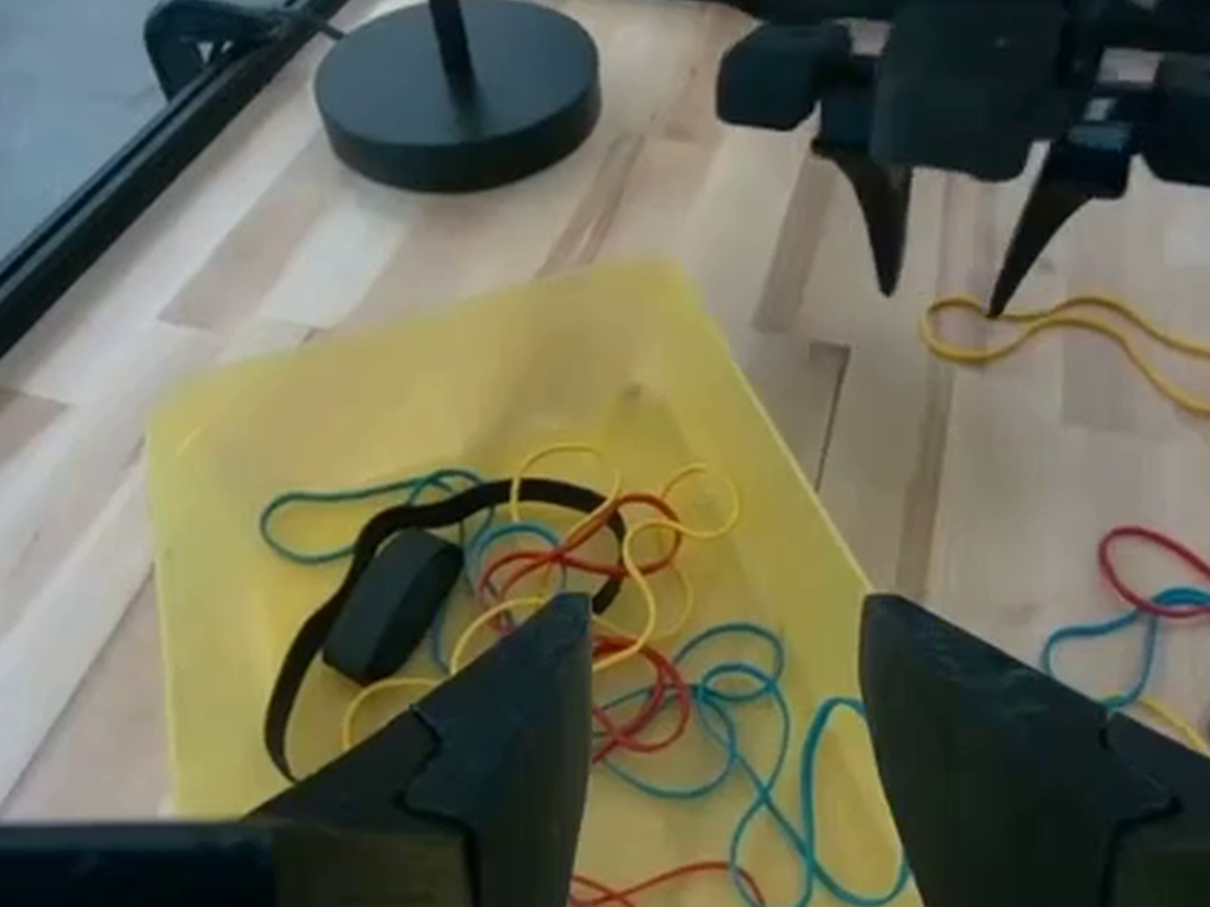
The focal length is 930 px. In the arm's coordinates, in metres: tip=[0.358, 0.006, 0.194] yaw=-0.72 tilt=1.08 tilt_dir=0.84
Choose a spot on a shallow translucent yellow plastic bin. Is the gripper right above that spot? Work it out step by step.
Shallow translucent yellow plastic bin: at (576, 359)
Spot straight below the gripper: below the image
Gap right in the image ≈ -0.036 m
Gap up in the image ≈ 0.214 m
Image right, in the arm's axes = (cos(yaw), sin(yaw)) = (cos(-0.72), sin(-0.72)) = (0.752, -0.659)
Image up, in the arm's axes = (-sin(yaw), cos(yaw)) = (0.659, 0.752)
Move = gap right × image right + gap up × image up = -0.036 × (0.752, -0.659) + 0.214 × (0.659, 0.752) = (0.114, 0.185) m
New position = tip + move = (0.358, 0.006) + (0.114, 0.185) = (0.472, 0.191) m
Length of the move = √(0.114² + 0.185²) = 0.217 m
Lined up (within 0.02 m)? 0.217 ≥ 0.02, so no
